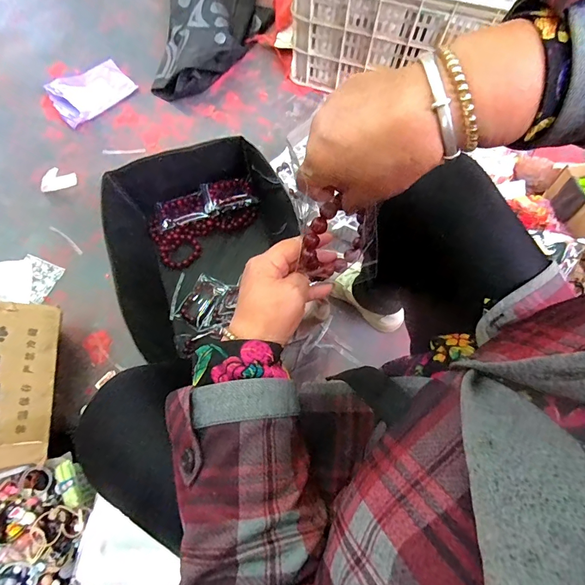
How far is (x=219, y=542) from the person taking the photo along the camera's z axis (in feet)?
0.79

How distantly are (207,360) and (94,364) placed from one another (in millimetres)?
634

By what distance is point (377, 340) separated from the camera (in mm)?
808

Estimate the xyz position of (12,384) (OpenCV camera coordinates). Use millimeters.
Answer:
(-463, 152, 614)

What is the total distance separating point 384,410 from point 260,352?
11.6cm

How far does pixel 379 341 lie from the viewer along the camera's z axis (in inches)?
31.77

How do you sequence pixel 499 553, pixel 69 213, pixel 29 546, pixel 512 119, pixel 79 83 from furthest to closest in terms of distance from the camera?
pixel 79 83 → pixel 69 213 → pixel 29 546 → pixel 512 119 → pixel 499 553

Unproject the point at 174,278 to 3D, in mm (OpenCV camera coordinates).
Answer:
(-270, -32, 848)

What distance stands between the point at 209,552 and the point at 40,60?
1.32 meters

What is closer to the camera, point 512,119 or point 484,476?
point 484,476

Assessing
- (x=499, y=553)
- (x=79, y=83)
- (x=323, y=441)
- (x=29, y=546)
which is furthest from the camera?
(x=79, y=83)

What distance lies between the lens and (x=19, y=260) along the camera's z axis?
848 millimetres

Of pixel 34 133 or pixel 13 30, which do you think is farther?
pixel 13 30

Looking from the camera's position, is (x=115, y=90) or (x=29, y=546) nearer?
(x=29, y=546)

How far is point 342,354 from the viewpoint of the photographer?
2.629 feet

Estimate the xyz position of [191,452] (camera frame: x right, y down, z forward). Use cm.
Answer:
(-7.5, 11.9, 27.7)

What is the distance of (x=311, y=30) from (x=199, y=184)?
1.517 feet

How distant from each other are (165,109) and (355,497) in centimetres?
107.6

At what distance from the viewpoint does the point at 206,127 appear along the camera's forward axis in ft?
3.25

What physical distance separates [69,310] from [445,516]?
0.87 meters

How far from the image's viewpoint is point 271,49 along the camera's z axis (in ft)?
3.51

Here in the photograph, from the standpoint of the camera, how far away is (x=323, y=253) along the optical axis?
368 millimetres

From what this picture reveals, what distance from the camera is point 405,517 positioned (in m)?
0.19
